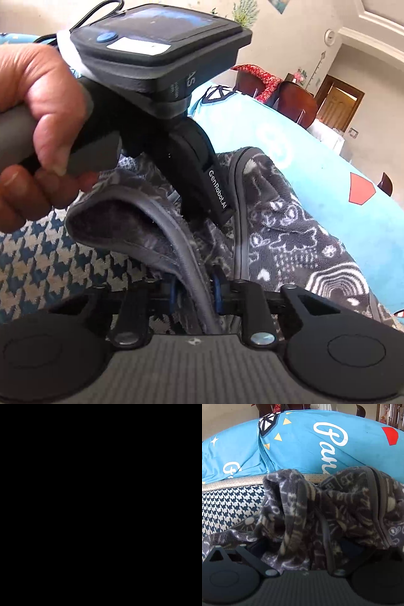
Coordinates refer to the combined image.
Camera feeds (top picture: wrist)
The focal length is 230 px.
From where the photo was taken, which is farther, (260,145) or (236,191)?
(260,145)

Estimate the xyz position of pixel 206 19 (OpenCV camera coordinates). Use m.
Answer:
(0.004, -0.106, 0.103)

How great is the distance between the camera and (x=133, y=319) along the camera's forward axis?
63 millimetres

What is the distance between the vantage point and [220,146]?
417 mm

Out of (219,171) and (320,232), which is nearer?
(219,171)

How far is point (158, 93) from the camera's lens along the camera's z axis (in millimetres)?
95

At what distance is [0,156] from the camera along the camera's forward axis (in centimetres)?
6.7

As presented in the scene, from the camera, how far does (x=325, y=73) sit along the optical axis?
2.63 m

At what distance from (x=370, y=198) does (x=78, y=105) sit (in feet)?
1.37

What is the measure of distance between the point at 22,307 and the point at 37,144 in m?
0.10

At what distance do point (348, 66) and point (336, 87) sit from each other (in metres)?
0.54

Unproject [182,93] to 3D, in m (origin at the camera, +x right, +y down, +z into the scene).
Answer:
(-0.009, -0.053, 0.104)

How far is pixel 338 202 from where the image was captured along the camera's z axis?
0.34m

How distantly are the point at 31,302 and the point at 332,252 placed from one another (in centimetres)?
23.5

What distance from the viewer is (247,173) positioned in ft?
0.65

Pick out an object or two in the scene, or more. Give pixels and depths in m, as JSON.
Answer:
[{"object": "garment", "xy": [285, 218], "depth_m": 0.187}]

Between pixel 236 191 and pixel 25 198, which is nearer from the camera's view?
pixel 25 198

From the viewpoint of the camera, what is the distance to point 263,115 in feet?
1.31
